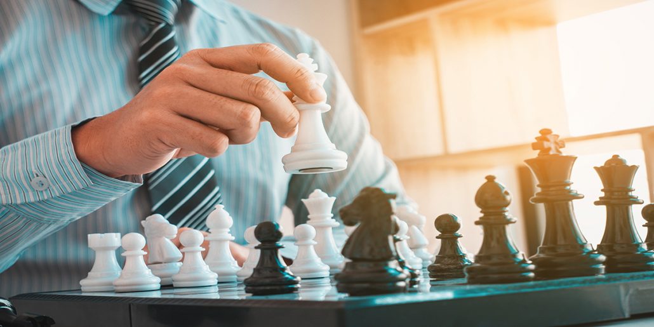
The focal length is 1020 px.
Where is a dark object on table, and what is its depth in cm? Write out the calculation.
Position in the image: (560, 215)
Edge pixels: (544, 129), (571, 275)
Size in the image = sqrt((571 - 544)^2 + (275 - 129)^2) = 148 px
Physical size ≈ 8.4 cm
Depth = focal length * physical size / size in the image = 1020 * 8.4 / 148 = 57.9 cm
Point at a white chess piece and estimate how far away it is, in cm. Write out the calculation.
Position in the image: (313, 134)
Edge pixels: (308, 55), (314, 173)
Size in the image = sqrt((314 - 308)^2 + (173 - 55)^2) = 118 px
Physical size ≈ 7.6 cm
Depth = focal length * physical size / size in the image = 1020 * 7.6 / 118 = 65.7 cm
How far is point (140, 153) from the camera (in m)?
0.689
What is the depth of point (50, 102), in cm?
91.0
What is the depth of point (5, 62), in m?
0.892
